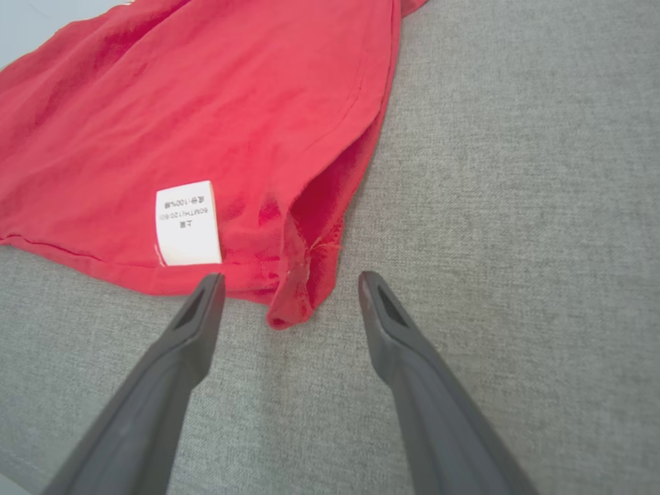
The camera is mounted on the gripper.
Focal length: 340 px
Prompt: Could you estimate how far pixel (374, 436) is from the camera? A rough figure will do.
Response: approximately 11 centimeters

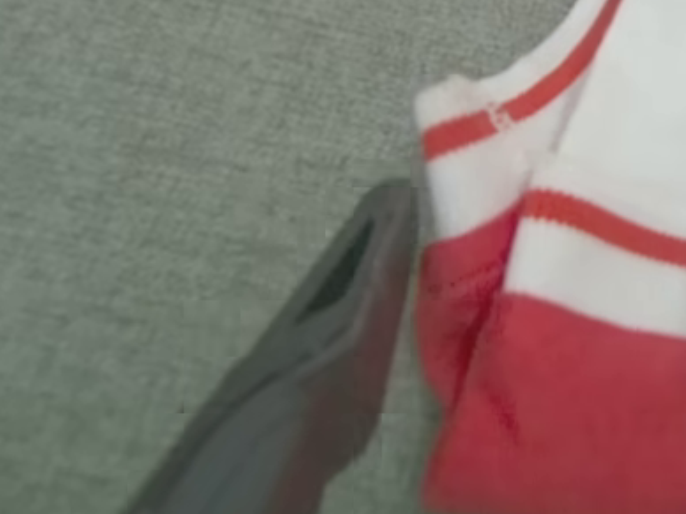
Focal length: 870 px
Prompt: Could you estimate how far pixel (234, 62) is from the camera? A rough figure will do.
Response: approximately 13 centimeters

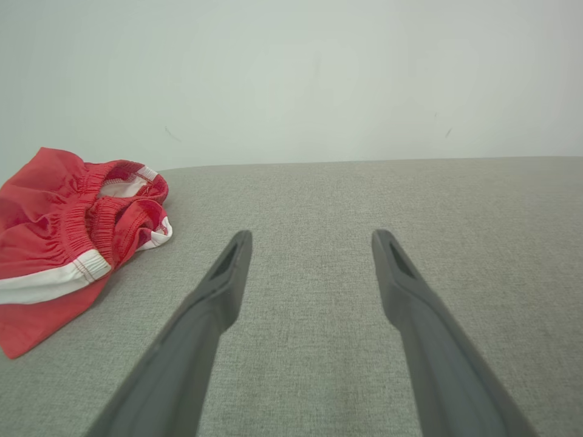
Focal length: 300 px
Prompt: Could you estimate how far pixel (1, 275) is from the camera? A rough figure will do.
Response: approximately 20 centimeters

